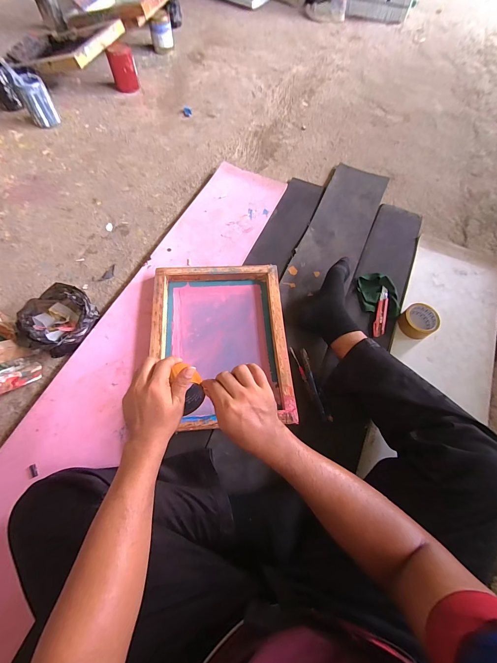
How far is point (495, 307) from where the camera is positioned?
0.831 metres

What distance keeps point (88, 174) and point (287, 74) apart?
3.504 feet

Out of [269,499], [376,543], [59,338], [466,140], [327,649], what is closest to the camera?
[327,649]

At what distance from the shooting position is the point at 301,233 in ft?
3.050

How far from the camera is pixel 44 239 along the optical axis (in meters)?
0.875

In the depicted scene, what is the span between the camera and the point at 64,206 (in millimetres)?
936

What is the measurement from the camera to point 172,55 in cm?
133.9

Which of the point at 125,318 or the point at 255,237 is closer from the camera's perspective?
the point at 125,318

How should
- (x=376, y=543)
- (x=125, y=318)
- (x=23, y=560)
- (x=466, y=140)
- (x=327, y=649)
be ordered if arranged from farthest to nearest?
(x=466, y=140)
(x=125, y=318)
(x=23, y=560)
(x=376, y=543)
(x=327, y=649)

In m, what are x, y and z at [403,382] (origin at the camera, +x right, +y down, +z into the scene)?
(0.321, 0.106, 0.577)

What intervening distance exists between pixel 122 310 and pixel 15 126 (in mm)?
956

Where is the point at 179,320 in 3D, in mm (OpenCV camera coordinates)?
(-191, -30, 777)

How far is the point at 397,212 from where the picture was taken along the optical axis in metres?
0.983

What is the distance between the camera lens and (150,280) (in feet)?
2.697

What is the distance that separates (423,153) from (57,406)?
60.25 inches

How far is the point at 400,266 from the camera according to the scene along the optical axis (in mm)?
880

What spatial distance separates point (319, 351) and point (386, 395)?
0.703 feet

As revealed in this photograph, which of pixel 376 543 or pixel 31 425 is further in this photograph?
pixel 31 425

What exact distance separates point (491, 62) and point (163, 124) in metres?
1.673

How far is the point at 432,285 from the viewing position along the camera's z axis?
33.88 inches

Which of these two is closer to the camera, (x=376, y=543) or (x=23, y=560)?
(x=376, y=543)

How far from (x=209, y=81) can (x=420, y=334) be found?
1.421 meters

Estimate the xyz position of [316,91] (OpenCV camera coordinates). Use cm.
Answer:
(31.3, -109.8, 127.8)
